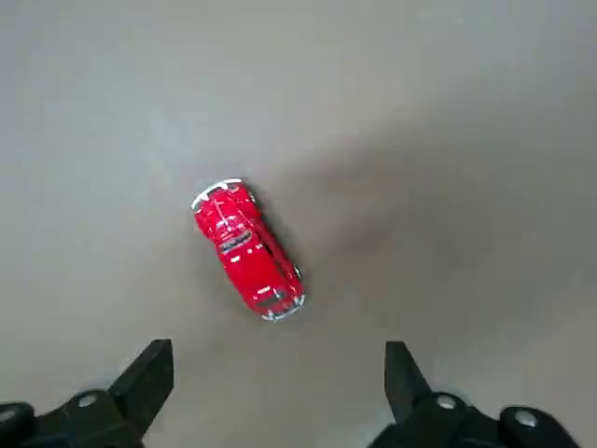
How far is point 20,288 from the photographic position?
294 millimetres

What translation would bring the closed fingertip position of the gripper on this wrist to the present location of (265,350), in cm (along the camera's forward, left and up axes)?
(15.5, 2.2, -5.4)

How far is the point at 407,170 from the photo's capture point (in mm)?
281

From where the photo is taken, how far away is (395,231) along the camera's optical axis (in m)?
0.291

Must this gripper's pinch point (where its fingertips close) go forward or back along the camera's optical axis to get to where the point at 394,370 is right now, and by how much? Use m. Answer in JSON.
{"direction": "back", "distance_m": 0.034}

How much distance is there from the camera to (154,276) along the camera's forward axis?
0.295 m

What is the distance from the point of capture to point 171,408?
0.320 m

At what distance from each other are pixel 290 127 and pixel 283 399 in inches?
9.20

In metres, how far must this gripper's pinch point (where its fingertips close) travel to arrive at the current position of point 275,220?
0.144

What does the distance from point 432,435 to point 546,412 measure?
0.343 m

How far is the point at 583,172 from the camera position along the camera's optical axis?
284 mm

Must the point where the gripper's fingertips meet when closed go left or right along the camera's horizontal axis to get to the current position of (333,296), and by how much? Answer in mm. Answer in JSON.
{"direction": "right", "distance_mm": 36}

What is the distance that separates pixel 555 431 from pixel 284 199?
224 mm

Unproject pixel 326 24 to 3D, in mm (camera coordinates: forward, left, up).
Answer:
(257, -19, 146)

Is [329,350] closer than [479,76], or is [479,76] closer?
[479,76]

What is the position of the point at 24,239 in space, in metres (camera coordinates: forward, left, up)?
(0.285, 0.219, -0.008)

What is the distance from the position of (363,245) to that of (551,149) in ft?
0.539

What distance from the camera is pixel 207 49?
0.259 meters

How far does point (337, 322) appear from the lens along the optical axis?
30.7 centimetres

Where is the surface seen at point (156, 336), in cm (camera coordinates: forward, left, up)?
(30.5, 12.2, -9.1)

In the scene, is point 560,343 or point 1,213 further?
point 560,343

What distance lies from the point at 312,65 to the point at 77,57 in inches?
6.66

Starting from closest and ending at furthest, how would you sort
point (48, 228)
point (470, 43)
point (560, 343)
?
1. point (470, 43)
2. point (48, 228)
3. point (560, 343)

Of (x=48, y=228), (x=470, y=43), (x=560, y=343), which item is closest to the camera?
(x=470, y=43)

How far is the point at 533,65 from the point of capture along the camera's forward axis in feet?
0.873

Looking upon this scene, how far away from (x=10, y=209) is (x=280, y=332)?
235 mm

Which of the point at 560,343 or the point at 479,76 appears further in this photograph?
the point at 560,343
